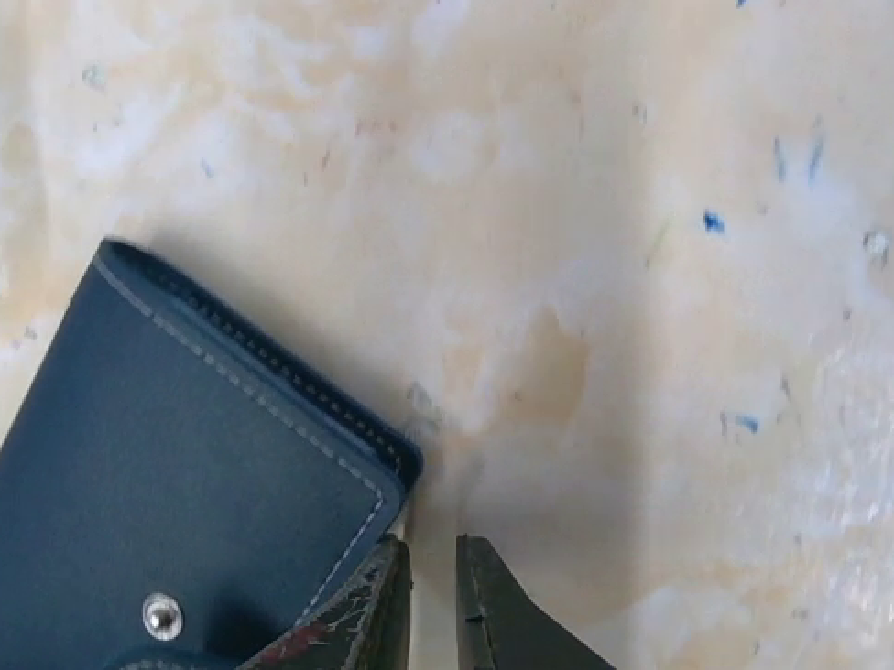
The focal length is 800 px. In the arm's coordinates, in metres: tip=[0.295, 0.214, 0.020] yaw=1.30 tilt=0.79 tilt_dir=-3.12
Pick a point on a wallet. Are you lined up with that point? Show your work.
Wallet: at (195, 495)
Going straight down, the gripper lands at: (443, 543)
Gap right in the picture: about -0.045 m
Gap up in the picture: about 0.009 m
Picture right, in the arm's axes = (cos(yaw), sin(yaw)) = (cos(1.30), sin(1.30)) = (0.267, 0.964)
Picture up, in the arm's axes = (-sin(yaw), cos(yaw)) = (-0.964, 0.267)
Move = gap right * picture right + gap up * picture up = -0.045 * (0.267, 0.964) + 0.009 * (-0.964, 0.267) = (-0.021, -0.041) m
Goal = tip + move = (0.295, 0.214) + (-0.021, -0.041) = (0.274, 0.173) m
Distance to move = sqrt((-0.021)^2 + (-0.041)^2) = 0.046 m
Lined up (within 0.02 m)? 0.046 >= 0.02, so no
